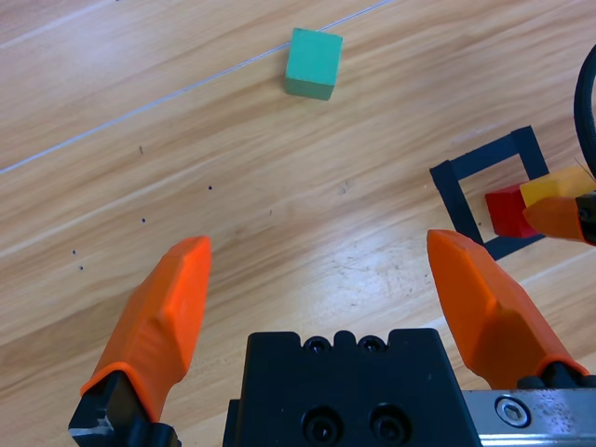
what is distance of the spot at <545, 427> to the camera 2.5 inches.
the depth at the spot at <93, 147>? 12.8 inches.
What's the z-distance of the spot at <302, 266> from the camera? 13.2 inches.
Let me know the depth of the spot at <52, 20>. 12.6 inches.
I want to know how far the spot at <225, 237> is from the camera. 13.1 inches.
